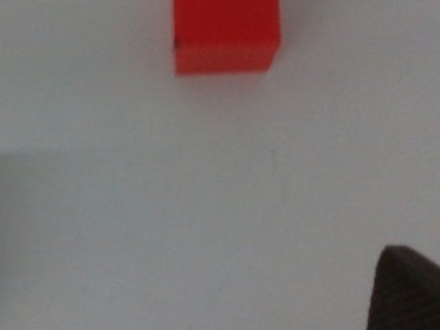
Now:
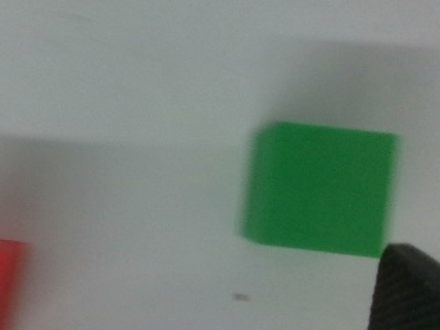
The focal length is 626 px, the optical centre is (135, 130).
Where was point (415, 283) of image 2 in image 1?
on the gripper
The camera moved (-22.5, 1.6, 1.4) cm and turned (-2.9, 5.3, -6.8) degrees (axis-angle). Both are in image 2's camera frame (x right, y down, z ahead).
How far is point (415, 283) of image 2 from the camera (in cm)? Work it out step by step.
Same point in image 1: it moves with the camera, so can't triangulate
Estimated depth ≈ 10.1 cm
